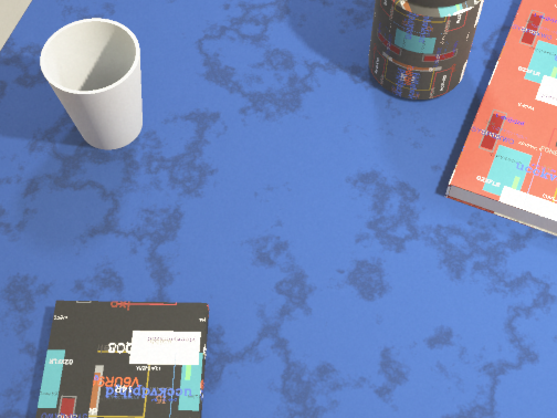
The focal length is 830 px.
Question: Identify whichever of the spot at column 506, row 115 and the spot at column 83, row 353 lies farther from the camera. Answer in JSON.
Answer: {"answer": "spot at column 506, row 115"}

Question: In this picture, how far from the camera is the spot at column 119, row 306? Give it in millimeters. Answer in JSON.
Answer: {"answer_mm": 640}

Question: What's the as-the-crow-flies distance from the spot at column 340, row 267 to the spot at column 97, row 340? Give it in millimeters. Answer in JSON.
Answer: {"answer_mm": 198}

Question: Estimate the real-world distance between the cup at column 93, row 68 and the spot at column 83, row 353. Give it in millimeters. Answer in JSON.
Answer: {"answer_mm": 252}

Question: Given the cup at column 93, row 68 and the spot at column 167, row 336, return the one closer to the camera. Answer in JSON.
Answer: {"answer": "spot at column 167, row 336"}

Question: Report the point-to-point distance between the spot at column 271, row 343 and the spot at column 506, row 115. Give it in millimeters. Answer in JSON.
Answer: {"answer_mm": 286}

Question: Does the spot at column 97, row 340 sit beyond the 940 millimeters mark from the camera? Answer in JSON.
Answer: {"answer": false}

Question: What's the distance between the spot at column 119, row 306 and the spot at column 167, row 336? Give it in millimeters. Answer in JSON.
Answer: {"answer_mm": 46}

